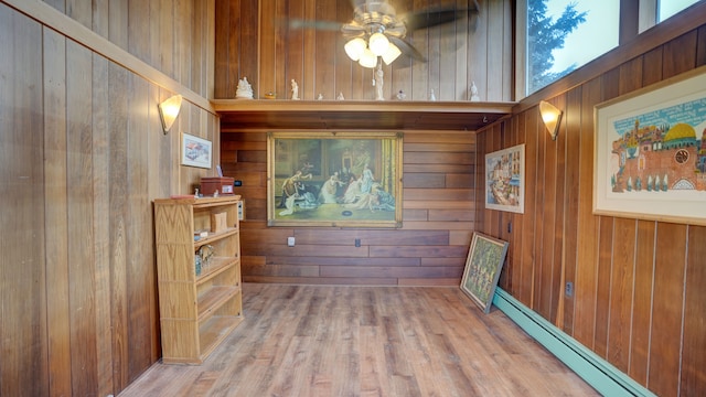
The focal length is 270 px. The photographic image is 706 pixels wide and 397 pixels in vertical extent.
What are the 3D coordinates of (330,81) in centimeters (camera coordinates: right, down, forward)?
(-27, -142, 332)

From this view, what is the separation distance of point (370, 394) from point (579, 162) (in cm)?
228

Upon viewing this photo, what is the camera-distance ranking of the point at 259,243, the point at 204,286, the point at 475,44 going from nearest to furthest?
the point at 204,286 → the point at 475,44 → the point at 259,243

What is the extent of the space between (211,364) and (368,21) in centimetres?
315

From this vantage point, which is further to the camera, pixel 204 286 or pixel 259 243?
pixel 259 243

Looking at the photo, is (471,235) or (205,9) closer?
(205,9)

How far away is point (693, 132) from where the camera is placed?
1376mm

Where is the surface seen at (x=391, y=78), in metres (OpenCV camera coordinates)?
(0.46, -1.44, 3.31)

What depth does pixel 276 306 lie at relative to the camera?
3.22 meters

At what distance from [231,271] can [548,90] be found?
3503mm

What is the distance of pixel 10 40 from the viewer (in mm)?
1250

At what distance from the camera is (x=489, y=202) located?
3496mm

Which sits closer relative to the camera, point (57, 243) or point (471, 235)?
point (57, 243)

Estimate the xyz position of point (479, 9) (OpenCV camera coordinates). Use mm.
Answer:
(1485, -2224, 3230)

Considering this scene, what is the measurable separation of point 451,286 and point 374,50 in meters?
3.13

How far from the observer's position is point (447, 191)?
3.82 metres

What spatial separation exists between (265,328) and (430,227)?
95.2 inches

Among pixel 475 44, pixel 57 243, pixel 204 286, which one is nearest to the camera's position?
pixel 57 243

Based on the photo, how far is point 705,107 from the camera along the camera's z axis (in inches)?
52.1

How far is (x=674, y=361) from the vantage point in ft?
4.81

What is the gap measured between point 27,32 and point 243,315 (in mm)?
2645

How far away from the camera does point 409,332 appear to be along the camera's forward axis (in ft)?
8.68

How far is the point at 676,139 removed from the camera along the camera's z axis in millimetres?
1448
